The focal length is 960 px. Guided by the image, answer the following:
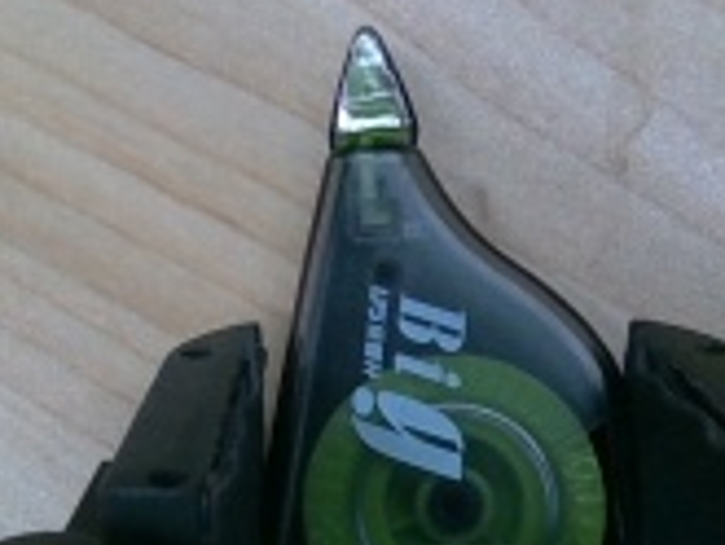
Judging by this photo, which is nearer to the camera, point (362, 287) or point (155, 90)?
point (362, 287)

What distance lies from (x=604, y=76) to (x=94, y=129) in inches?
2.40

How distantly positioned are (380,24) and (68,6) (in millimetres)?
38

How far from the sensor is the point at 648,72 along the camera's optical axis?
0.379 ft

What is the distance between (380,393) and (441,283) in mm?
11

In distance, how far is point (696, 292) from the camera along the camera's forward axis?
0.112 meters

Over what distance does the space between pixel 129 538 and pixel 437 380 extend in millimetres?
29

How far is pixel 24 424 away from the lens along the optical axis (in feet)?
0.359

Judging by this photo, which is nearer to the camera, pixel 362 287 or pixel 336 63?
pixel 362 287

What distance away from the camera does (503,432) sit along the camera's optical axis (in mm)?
80

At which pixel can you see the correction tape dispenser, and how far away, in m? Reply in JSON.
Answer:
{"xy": [432, 529], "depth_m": 0.079}

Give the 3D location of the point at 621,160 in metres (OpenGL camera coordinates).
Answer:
(0.031, 0.013, -0.114)

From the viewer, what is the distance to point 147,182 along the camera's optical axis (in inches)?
4.48

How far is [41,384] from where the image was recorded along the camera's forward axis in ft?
0.362

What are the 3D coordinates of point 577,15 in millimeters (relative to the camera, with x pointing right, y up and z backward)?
(26, 31, -117)

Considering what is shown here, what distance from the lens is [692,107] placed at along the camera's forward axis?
11.5 cm

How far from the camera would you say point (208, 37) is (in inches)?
4.58
